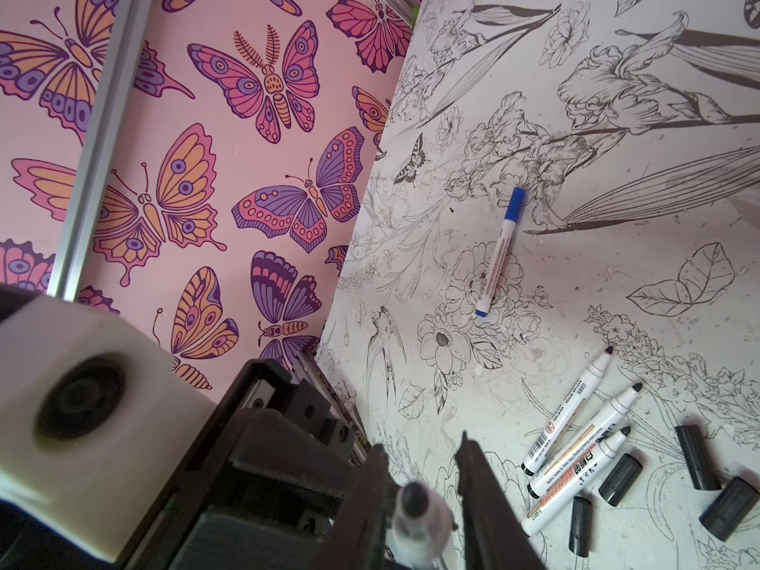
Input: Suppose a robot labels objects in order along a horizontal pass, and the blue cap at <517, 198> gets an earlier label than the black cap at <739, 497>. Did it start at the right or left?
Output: left
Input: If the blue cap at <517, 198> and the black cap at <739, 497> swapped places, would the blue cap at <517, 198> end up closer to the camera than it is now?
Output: yes
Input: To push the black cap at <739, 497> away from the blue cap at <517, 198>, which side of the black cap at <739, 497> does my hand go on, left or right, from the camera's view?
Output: left
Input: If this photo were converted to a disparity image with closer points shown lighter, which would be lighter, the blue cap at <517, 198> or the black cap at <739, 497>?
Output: the black cap
